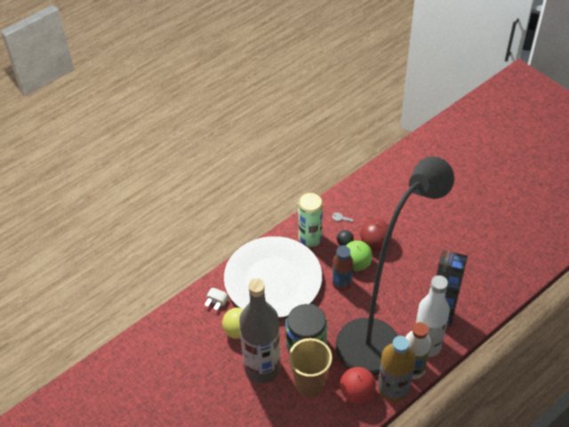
Query: How far off is the can @ column 310, row 220 from whoever took this picture? Give it in feet. Number only.
Result: 6.6
Query: Is the ball @ column 344, row 237 in front of the bottle @ column 260, row 335, as seen from the camera? Answer yes or no.
Result: no
Query: What distance is there between the can @ column 310, row 220 and the plate @ column 278, row 270? Give it in feet. Number only.
Result: 0.5
Query: quick check: the surface at column 241, row 171 or the surface at column 321, row 237 closer to cam?
Result: surface at column 321, row 237
Query: Distance, the surface at column 362, row 358 to the ball @ column 344, row 237? Give it in feet. Number only.
Result: 1.0
